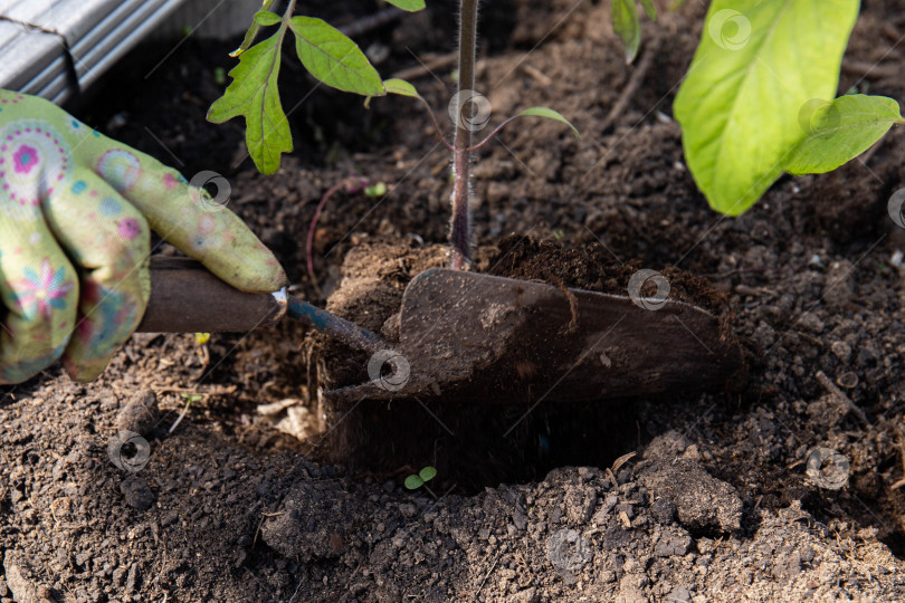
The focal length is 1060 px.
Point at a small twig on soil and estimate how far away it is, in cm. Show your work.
Location: (310, 245)
Endpoints: (311, 281), (349, 176)
Apparent size = √((349 − 311)² + (281 − 176)²) = 112 px
Physical size ≈ 5.9 cm
Depth = focal length × physical size ÷ apparent size = 1060 × 5.9 ÷ 112 = 55.8 cm
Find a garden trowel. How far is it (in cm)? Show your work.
Location: (483, 338)
Endpoints: (148, 307), (742, 365)
Apparent size = √((742 − 148)² + (365 − 307)²) = 597 px
Physical size ≈ 24.7 cm
Depth = focal length × physical size ÷ apparent size = 1060 × 24.7 ÷ 597 = 43.9 cm
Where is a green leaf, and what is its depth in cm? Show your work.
Location: (257, 104)
Endpoints: (253, 46), (264, 173)
Apparent size = √((264 − 253)² + (173 − 46)²) = 127 px
Physical size ≈ 4.8 cm
Depth = focal length × physical size ÷ apparent size = 1060 × 4.8 ÷ 127 = 40.1 cm
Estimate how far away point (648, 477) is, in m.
0.430
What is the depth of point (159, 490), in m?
0.435
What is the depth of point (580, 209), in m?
0.551
